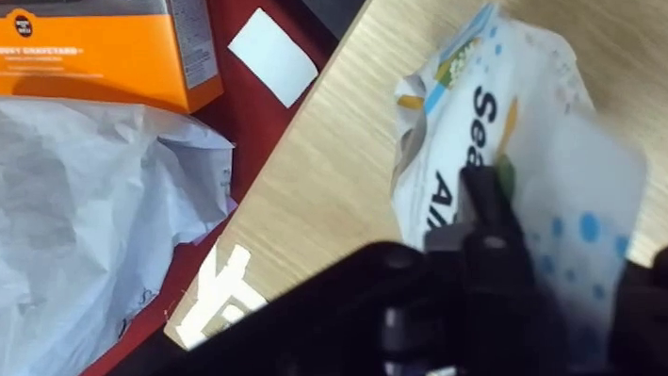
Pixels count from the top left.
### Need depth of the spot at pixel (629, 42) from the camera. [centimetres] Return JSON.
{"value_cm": 25.9}

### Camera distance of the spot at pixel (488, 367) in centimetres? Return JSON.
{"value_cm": 8.8}

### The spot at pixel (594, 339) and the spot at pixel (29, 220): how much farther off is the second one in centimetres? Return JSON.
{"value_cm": 41.1}

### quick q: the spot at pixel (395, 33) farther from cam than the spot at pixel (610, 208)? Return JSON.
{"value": true}

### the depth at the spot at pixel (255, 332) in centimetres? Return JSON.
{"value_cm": 10.3}

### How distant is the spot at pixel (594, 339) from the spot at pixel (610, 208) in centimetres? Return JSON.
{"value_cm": 2.1}

